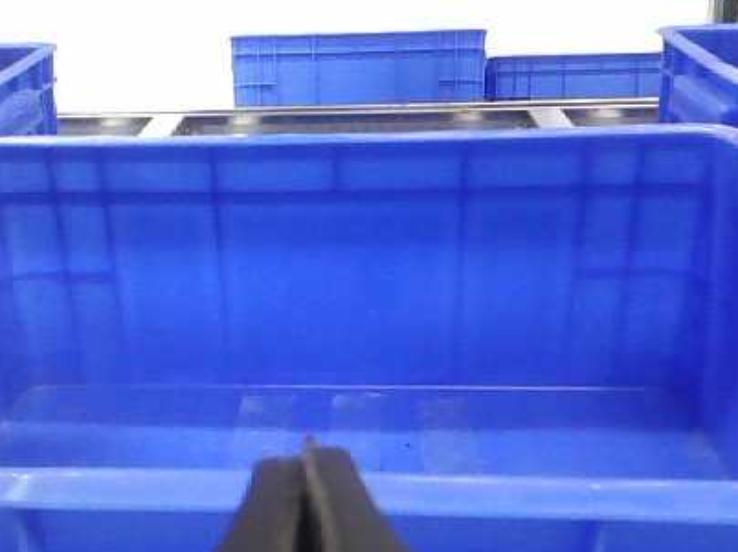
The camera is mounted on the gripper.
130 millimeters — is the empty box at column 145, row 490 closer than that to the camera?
No

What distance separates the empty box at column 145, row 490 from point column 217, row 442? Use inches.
11.7 inches

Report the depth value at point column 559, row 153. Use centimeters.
50.1 centimeters

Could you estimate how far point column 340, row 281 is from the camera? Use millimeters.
529 millimeters

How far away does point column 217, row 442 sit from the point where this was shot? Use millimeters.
507 millimeters

